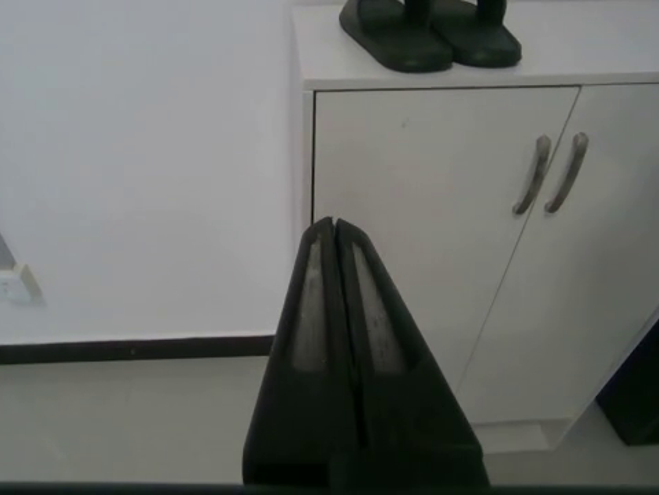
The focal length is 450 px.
(1) How far into the scene is the black slippers near x=430, y=21, counting from the camera? A rough figure will do.
Solution: 51 centimetres.
(2) How far into the scene is the cabinet near x=437, y=261, counting from the camera? A rough figure will do.
Solution: 58 centimetres.
(3) How far into the scene is the point at x=640, y=459, counting from the camera? A rough figure will do.
Solution: 102 centimetres.
